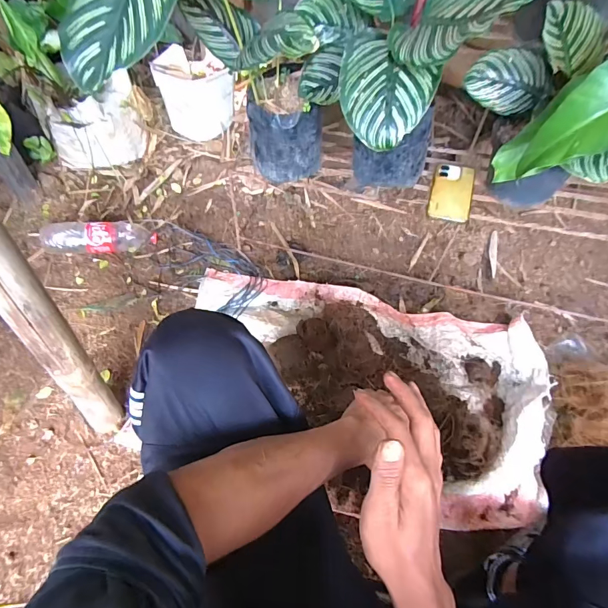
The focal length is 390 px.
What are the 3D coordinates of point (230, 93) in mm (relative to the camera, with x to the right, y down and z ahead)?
(-269, -738, 1417)

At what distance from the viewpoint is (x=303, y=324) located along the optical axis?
0.896 meters

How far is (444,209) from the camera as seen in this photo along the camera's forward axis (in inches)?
32.64

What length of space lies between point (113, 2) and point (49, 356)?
1.588 feet

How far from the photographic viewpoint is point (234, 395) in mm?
356

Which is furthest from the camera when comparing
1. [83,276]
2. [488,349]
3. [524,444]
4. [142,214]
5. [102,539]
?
[142,214]

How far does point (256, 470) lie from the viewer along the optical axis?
11.97 inches

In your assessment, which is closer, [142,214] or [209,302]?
[209,302]

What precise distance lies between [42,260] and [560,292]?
4.763 feet

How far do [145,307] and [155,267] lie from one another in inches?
5.63

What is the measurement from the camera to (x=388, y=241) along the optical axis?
1.203m

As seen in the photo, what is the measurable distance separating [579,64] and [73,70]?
74.5cm

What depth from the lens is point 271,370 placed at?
393mm

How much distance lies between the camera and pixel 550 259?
1.178 m

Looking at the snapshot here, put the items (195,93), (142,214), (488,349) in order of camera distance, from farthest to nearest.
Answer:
(195,93), (142,214), (488,349)

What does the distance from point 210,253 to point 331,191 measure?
0.444 metres

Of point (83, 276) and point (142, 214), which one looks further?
point (142, 214)

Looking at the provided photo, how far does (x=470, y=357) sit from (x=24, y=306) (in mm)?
879

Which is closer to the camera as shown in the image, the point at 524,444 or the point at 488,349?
the point at 524,444

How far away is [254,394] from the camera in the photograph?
371 mm

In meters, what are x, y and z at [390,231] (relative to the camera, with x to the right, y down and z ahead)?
(0.249, -0.213, 1.233)

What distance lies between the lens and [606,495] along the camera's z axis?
416 mm

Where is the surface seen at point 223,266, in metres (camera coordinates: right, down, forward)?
(-0.233, -0.101, 1.094)
